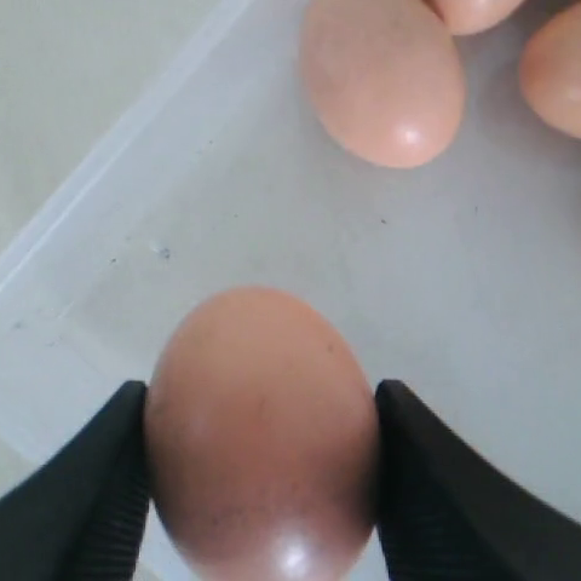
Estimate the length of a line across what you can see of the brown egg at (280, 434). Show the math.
Real span ≈ 4.0 cm
Edge pixels: (145, 434), (378, 434)
Span in pixels = 378 - 145 = 233 px
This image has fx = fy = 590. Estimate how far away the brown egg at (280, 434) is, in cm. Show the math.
Depth = focal length · real span / span in pixels = 590 · 4.0 / 233 = 10.1 cm
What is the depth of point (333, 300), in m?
0.208
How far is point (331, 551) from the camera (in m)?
0.095
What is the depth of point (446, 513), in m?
0.076
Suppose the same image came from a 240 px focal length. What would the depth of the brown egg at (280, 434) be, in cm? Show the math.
Depth = focal length · real span / span in pixels = 240 · 4.0 / 233 = 4.1 cm
